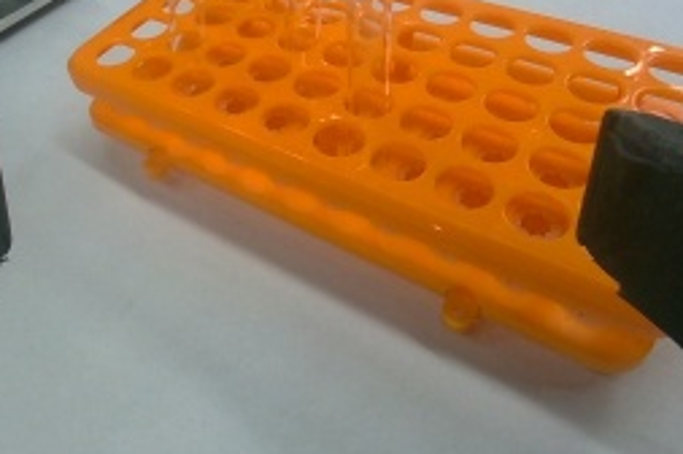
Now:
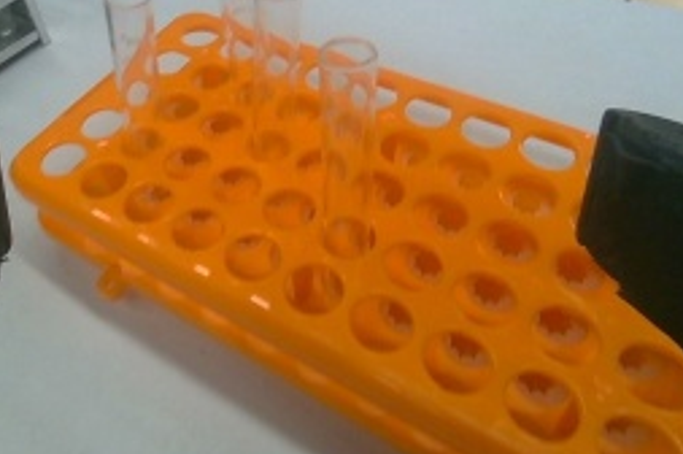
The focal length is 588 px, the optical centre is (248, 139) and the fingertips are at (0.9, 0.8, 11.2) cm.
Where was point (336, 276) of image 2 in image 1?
[359, 131]
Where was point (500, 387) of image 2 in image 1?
[501, 202]
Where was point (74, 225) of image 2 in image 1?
[124, 108]
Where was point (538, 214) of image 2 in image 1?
[536, 85]
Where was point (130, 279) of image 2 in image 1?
[173, 160]
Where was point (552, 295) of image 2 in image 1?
[548, 141]
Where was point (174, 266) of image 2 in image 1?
[215, 127]
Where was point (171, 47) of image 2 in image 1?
out of view
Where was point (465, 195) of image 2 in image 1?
[473, 72]
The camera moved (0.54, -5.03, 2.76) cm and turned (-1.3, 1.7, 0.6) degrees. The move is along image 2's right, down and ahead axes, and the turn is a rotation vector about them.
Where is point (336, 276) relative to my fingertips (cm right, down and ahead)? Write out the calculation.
Same point in image 1: (359, 131)
Lens distortion: small
Corrected for the turn = (359, 131) rotated by (1.3, -1.7, -0.6) degrees = (341, 117)
Disparity in y = 117 − 276 = -159 px
Pixels from centre = 117 − 139 = -22 px
Depth = (focal length × move down − pixels from centre × move ahead) / disparity = (588 × (-5.03) − (-22) × 2.76) / (-159) = (-2957.64 − (-60.72)) / (-159) = -2896.92 / (-159) = 18.2 cm
Right of the camera = (x − centre x) × depth / focal length = (336 − 248) × 18.2 / 588 = 2.7 cm
Down from the camera = (y − centre y) × depth / focal length = (276 − 139) × 18.2 / 588 = 4.2 cm
From the fingertips = (right, down, depth) − fingertips = (2.7, 4.2, 18.2) − (0.9, 0.8, 11.2) = (1.8, 3.4, 7.0) cm
If I closed now, would that point be between the fingertips? no
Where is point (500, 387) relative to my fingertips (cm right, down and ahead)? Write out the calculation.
Same point in image 1: (501, 202)
Lens distortion: small
Corrected for the turn = (501, 202) rotated by (1.3, -1.7, -0.6) degrees = (481, 185)
Disparity in y = 185 − 387 = -202 px
Pixels from centre = 185 − 139 = 46 px
Depth = (focal length × move down − pixels from centre × move ahead) / disparity = (588 × (-5.03) − 46 × 2.76) / (-202) = (-2957.64 − 126.96) / (-202) = -3084.6 / (-202) = 15.3 cm
Right of the camera = (x − centre x) × depth / focal length = (500 − 248) × 15.3 / 588 = 6.6 cm
Down from the camera = (y − centre y) × depth / focal length = (387 − 139) × 15.3 / 588 = 6.5 cm
From the fingertips = (right, down, depth) − fingertips = (6.6, 6.5, 15.3) − (0.9, 0.8, 11.2) = (5.7, 5.7, 4.1) cm
If I closed now, would that point be between the fingertips? no
